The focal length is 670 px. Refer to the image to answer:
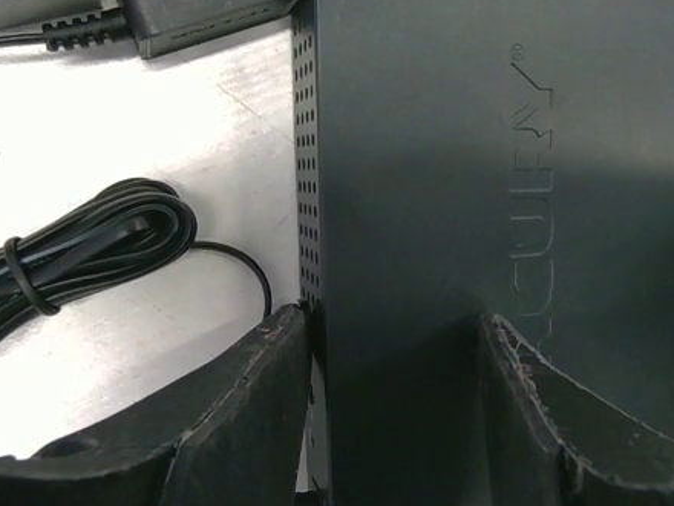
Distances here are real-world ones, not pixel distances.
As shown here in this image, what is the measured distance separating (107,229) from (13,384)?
42 mm

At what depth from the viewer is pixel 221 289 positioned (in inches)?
6.20

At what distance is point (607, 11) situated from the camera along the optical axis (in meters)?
0.146

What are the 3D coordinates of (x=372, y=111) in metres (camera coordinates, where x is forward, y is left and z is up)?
(0.135, -0.008, 0.029)

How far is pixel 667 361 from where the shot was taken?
0.530 feet

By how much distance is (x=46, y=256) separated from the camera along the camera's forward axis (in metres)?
0.136

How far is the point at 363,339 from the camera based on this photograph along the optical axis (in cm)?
13.9

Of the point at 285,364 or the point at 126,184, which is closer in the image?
the point at 285,364

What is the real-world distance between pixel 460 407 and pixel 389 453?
1.9 cm

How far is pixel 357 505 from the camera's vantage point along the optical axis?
14.2 cm

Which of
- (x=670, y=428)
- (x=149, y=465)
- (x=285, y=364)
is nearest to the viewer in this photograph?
(x=149, y=465)

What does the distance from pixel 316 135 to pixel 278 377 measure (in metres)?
0.050

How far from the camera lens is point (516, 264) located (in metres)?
0.147

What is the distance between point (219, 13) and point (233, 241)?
5.1 cm

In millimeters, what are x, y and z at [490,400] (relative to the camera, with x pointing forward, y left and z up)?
(114, -27, -26)

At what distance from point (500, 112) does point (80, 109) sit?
0.089 m

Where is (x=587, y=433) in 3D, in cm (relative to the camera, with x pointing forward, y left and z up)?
(7.7, -3.0, -2.2)

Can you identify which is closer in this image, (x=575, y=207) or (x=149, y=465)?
(x=149, y=465)

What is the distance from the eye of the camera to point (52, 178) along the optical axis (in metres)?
0.147

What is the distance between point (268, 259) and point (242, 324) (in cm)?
1.6

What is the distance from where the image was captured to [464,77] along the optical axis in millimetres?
139

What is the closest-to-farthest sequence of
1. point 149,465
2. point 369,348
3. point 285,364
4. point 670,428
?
point 149,465 < point 285,364 < point 369,348 < point 670,428
